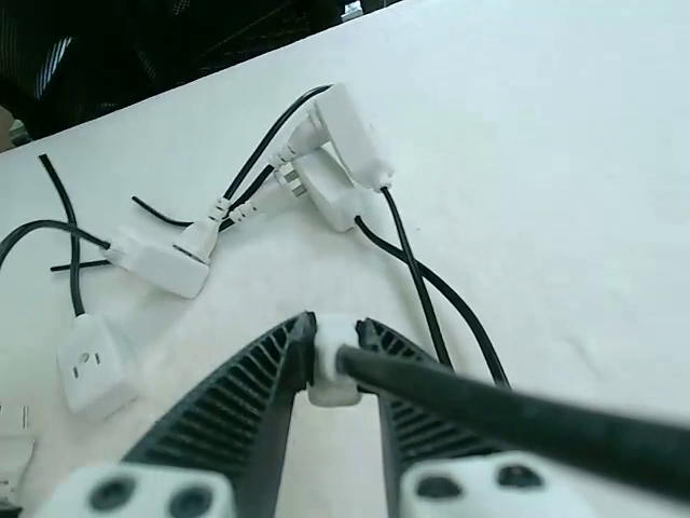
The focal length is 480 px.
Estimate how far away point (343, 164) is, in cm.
23.9
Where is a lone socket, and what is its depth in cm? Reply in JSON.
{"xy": [92, 368], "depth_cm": 23.4}
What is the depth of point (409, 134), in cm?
29.9
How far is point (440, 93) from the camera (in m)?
0.313
